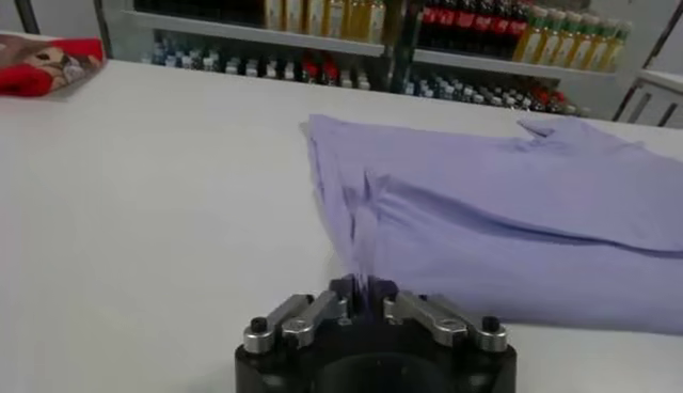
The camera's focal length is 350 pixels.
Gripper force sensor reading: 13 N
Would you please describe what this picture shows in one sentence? A robotic gripper is holding the edge of a light purple piece of fabric on a white table, with a red item at the left and shelves of bottled drinks in the background.
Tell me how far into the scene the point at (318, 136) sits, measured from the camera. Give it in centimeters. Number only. 39.2
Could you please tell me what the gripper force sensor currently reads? The gripper force sensor reads 13 N.
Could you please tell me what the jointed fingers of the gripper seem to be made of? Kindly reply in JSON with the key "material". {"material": "metal"}
